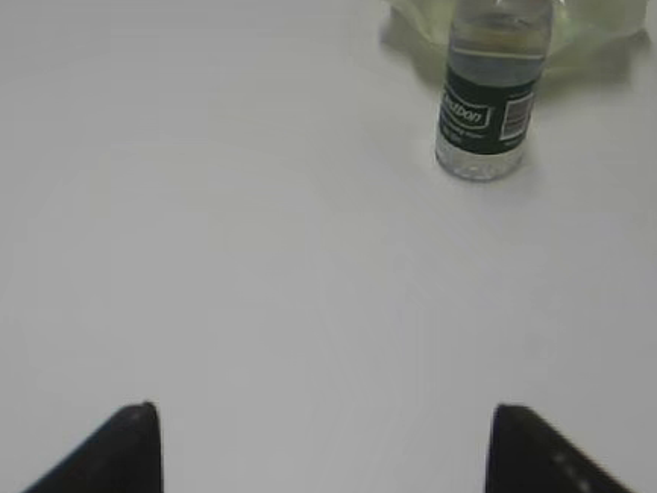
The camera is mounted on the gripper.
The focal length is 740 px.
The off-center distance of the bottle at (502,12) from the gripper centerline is 4 inches right.
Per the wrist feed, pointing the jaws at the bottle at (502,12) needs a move up.
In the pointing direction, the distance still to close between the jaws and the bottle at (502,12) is 13 inches.
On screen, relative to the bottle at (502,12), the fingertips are lower.
